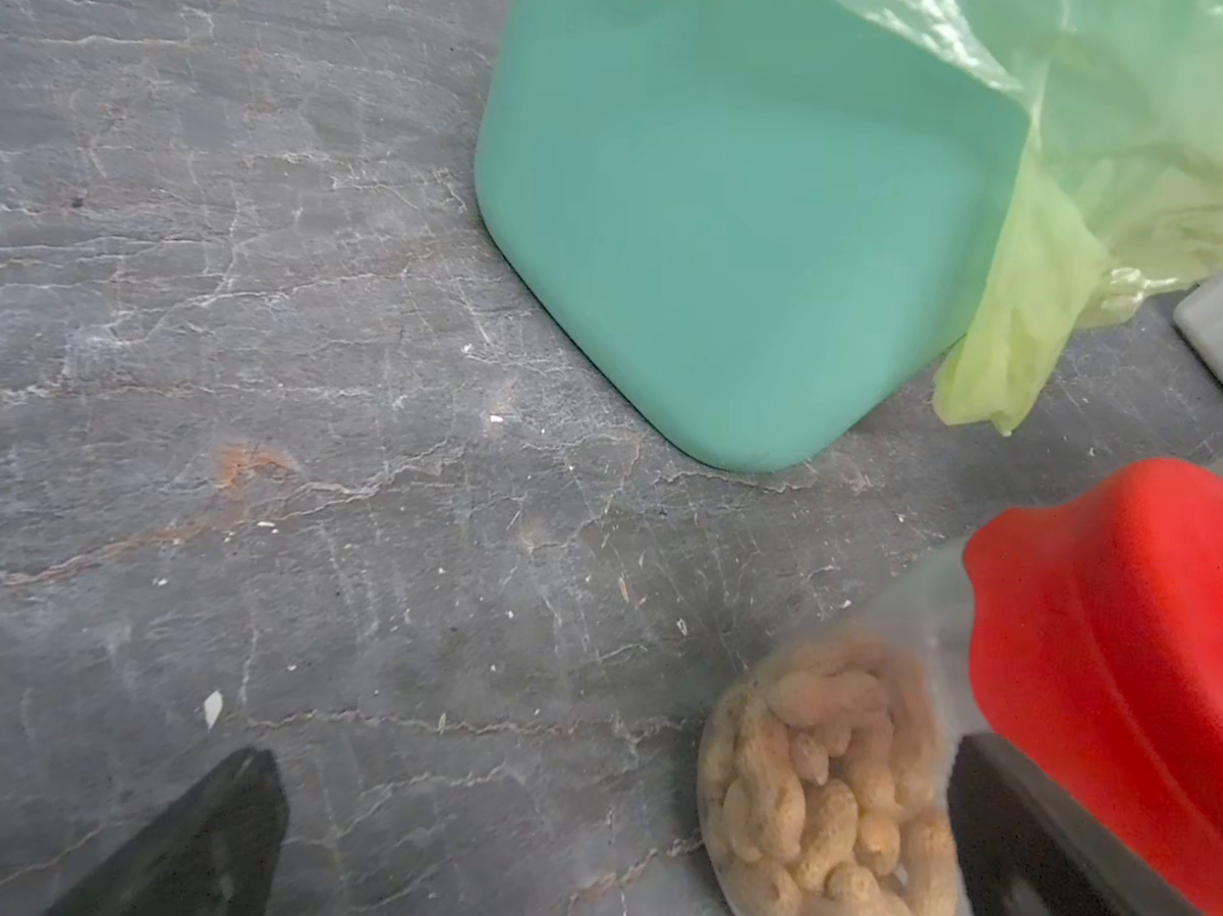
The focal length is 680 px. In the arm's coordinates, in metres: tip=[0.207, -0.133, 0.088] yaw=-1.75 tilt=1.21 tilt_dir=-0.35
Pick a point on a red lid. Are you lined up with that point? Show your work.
Red lid: pixel (1190, 671)
Spot straight below the gripper: (455, 875)
Gap right in the picture ~ 0.062 m
Gap up in the picture ~ 0.009 m
Picture right, in the arm's axes = (cos(yaw), sin(yaw)) = (cos(-1.75), sin(-1.75)) = (-0.178, -0.984)
Picture up, in the arm's axes = (-sin(yaw), cos(yaw)) = (0.984, -0.178)
Move = gap right * picture right + gap up * picture up = 0.062 * (-0.178, -0.984) + 0.009 * (0.984, -0.178) = (-0.002, -0.063) m
Goal = tip + move = (0.207, -0.133) + (-0.002, -0.063) = (0.205, -0.196) m
Length of the move = sqrt((-0.002)**2 + (-0.063)**2) = 0.063 m
Lined up (within 0.02 m)? 0.063 >= 0.02, so no
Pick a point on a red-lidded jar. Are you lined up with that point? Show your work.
Red-lidded jar: pixel (1136, 629)
Spot straight below the gripper: (455, 875)
Gap right in the picture ~ 0.060 m
Gap up in the picture ~ 0.016 m
Picture right, in the arm's axes = (cos(yaw), sin(yaw)) = (cos(-1.75), sin(-1.75)) = (-0.178, -0.984)
Picture up, in the arm's axes = (-sin(yaw), cos(yaw)) = (0.984, -0.178)
Move = gap right * picture right + gap up * picture up = 0.060 * (-0.178, -0.984) + 0.016 * (0.984, -0.178) = (0.005, -0.062) m
Goal = tip + move = (0.207, -0.133) + (0.005, -0.062) = (0.212, -0.195) m
Length of the move = sqrt(0.005**2 + (-0.062)**2) = 0.062 m
Lined up (within 0.02 m)? 0.062 >= 0.02, so no
